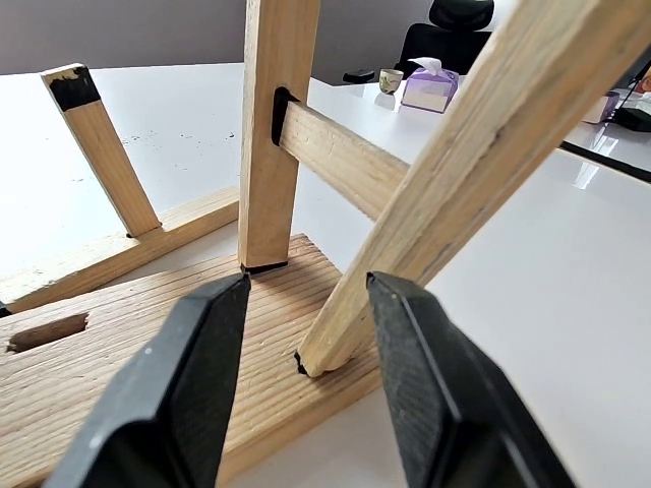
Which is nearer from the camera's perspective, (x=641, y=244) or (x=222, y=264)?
(x=222, y=264)

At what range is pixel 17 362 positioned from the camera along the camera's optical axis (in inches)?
6.03

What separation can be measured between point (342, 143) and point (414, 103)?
634 mm

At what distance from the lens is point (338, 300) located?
0.443 feet

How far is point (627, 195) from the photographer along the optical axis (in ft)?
1.449

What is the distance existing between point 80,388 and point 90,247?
0.419ft

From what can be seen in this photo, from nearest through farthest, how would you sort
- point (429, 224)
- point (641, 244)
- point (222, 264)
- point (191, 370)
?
1. point (191, 370)
2. point (429, 224)
3. point (222, 264)
4. point (641, 244)

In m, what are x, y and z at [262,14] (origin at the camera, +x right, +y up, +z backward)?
(-0.027, 0.117, -0.146)

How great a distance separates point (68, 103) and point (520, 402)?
0.247 metres

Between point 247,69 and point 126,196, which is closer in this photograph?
point 247,69

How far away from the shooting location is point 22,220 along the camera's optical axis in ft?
0.911

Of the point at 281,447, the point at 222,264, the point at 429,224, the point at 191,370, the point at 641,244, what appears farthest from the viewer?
the point at 641,244

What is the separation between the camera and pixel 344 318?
0.134 m

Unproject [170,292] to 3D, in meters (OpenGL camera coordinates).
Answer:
(-0.097, -0.020, -0.201)

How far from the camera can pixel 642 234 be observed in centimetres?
36.5

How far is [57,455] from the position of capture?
0.126m

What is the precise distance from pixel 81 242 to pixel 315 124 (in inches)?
9.30

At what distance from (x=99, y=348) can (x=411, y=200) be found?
0.174 meters

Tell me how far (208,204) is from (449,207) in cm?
25.4

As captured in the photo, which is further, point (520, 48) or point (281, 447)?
point (281, 447)

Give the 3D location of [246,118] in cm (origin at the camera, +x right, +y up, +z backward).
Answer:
(-4.1, 8.1, -17.6)

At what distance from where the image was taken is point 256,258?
8.55 inches

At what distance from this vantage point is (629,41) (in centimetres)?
6.1
